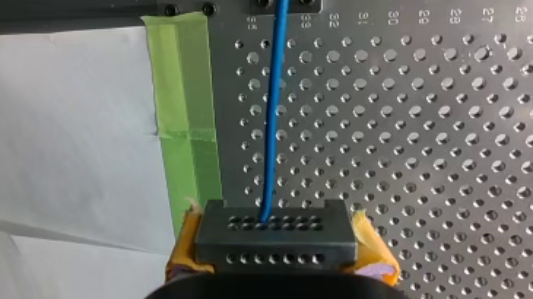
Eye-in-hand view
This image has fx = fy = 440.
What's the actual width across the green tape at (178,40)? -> Close to 5.0 cm.
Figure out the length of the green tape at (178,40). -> Best guess, 15.4 cm.
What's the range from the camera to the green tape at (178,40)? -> Somewhere near 33.9 cm.
